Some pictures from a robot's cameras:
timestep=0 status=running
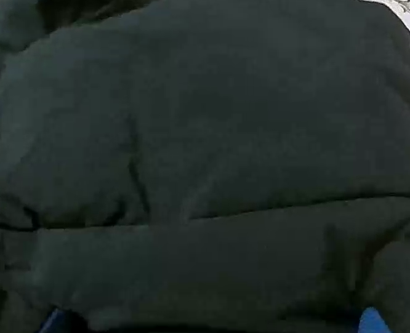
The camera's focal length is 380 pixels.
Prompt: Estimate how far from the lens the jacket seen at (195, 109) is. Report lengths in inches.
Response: 5.0 in

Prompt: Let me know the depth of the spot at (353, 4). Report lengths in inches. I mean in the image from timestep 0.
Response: 6.6 in

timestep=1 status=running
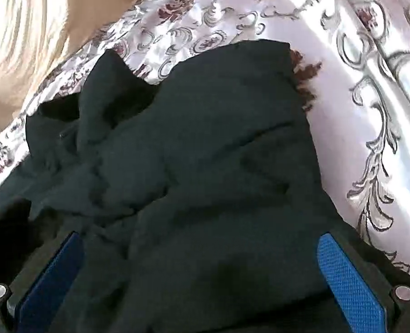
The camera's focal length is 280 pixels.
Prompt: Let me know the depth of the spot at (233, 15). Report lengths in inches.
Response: 16.1 in

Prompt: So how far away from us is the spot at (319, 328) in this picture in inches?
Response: 4.1 in

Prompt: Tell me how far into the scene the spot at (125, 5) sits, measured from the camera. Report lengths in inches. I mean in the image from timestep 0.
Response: 8.7 in

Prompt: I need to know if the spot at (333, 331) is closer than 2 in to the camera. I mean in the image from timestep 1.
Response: No

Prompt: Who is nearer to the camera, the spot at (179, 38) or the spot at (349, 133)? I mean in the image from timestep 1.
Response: The spot at (349, 133)

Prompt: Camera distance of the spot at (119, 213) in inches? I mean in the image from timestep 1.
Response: 8.2 in

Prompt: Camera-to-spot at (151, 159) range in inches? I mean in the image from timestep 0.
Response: 4.7 in

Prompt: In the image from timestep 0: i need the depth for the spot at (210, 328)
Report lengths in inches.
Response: 3.9 in

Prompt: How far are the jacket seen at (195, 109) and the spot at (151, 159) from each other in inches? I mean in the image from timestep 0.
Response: 0.9 in

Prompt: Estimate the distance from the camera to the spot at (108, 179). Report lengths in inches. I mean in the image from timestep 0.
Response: 4.6 in

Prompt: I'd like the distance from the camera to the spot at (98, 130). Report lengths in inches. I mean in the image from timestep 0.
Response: 4.9 in

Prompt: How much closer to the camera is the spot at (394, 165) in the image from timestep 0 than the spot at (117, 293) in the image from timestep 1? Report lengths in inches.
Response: 1.7 in

